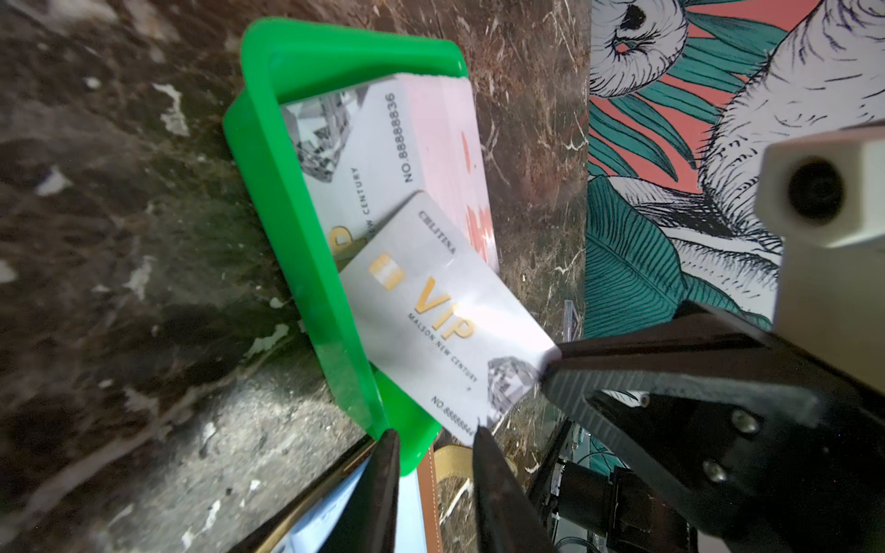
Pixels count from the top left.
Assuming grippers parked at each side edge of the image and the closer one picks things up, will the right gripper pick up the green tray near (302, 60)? no
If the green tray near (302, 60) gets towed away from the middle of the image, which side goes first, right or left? left
